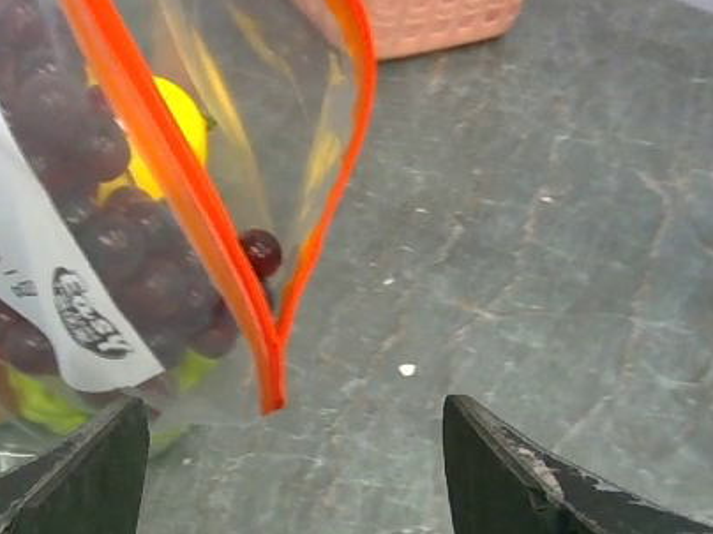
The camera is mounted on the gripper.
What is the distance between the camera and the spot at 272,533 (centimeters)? 26.9 centimetres
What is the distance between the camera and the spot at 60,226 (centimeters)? 15.4 centimetres
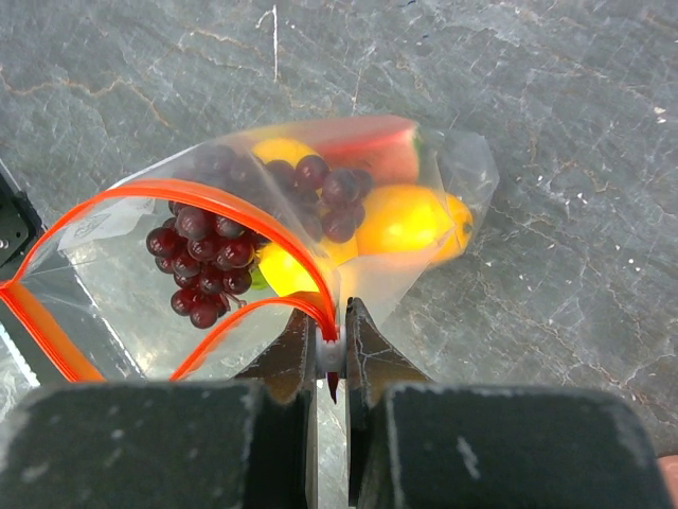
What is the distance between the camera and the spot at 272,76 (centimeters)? 37.2 centimetres
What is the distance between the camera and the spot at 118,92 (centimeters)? 41.4 centimetres
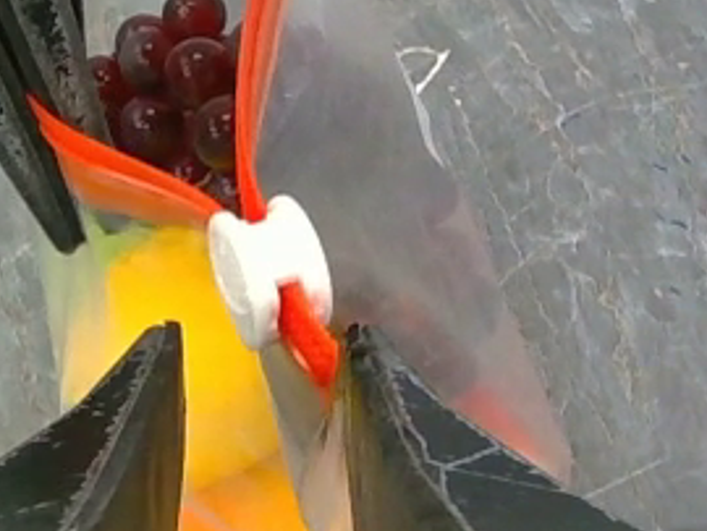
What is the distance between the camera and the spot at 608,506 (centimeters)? 37.1 centimetres
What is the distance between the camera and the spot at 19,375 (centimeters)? 35.6 centimetres
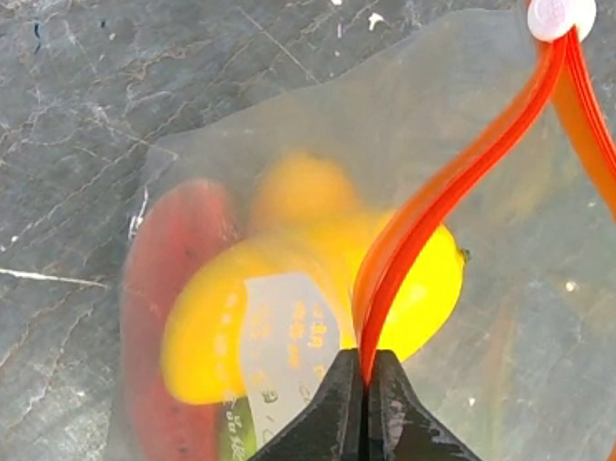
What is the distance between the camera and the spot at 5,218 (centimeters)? 33.6 centimetres
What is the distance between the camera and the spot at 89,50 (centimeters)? 34.8 centimetres
